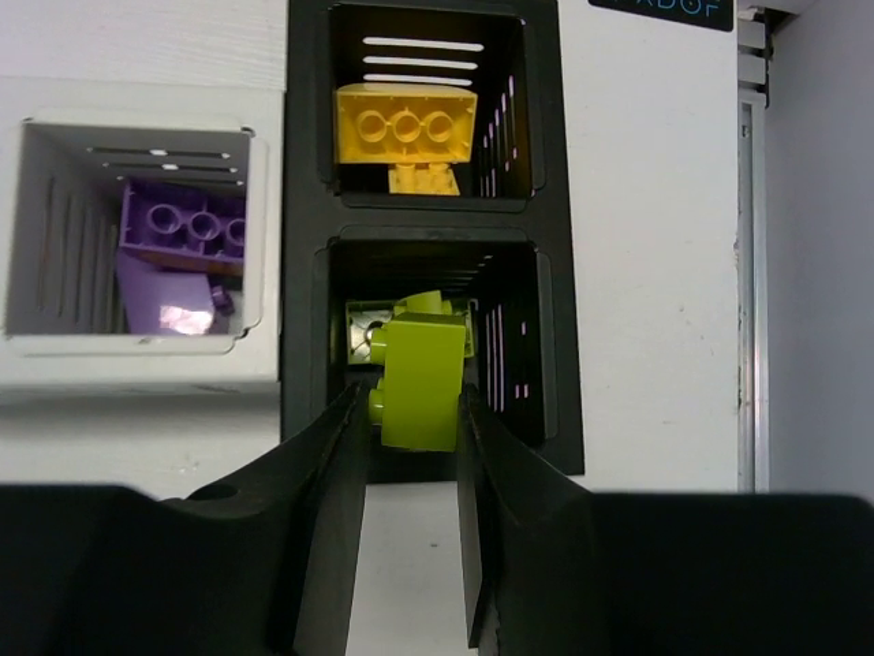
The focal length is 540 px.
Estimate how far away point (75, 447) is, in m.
0.287
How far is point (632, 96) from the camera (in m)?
0.362
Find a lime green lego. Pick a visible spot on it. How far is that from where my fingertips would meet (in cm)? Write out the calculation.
Where the fingertips would meet: at (414, 395), depth ~ 14.9 cm
Lime green lego: at (419, 347), depth ~ 13.9 cm
Forward = object depth - fingertip depth = 13.9 - 14.9 = -1.0 cm
Right of the fingertips ~ 0.2 cm
Down from the fingertips ~ -1.3 cm
Straight-line distance = sqrt(forward**2 + right**2 + down**2) = sqrt((-1.0)**2 + 0.2**2 + (-1.3)**2) = 1.7 cm
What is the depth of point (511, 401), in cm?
22.9
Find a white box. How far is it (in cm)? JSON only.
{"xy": [64, 342], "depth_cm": 17.1}
